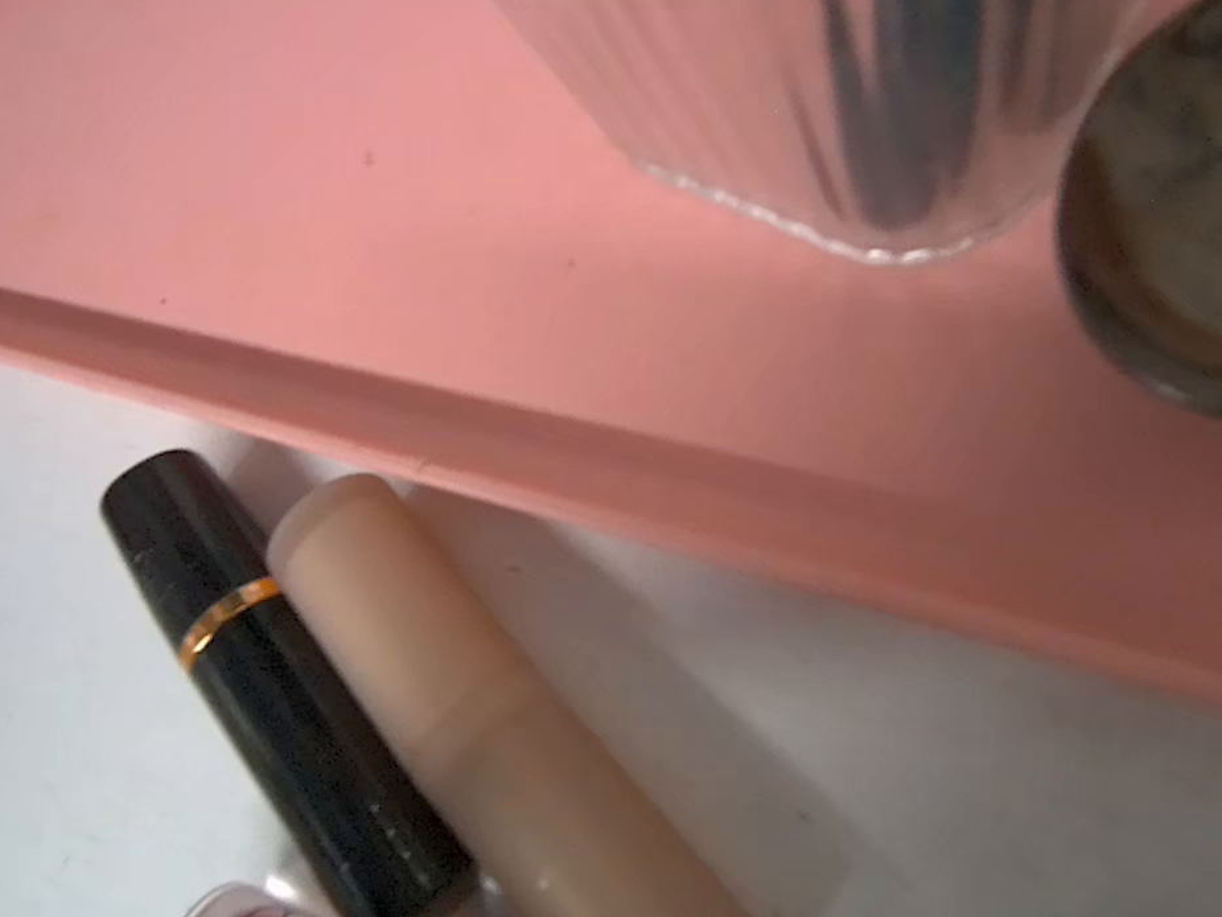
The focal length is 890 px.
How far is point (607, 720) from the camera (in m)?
0.121
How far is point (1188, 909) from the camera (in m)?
0.095
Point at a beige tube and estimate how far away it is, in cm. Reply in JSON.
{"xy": [624, 899], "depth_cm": 10.1}
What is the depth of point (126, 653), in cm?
15.7
